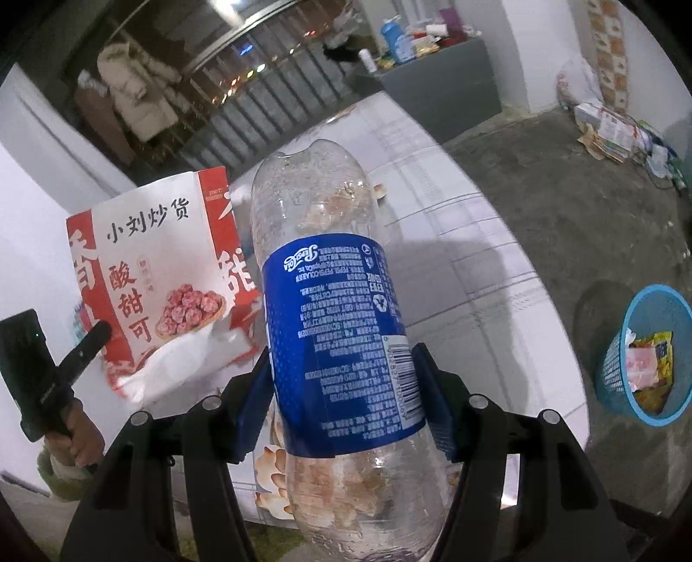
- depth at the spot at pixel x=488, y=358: 14.5 centimetres.
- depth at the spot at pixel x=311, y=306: 8.9 centimetres.
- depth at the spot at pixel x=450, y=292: 18.0 centimetres.
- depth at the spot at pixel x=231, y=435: 6.3 centimetres.
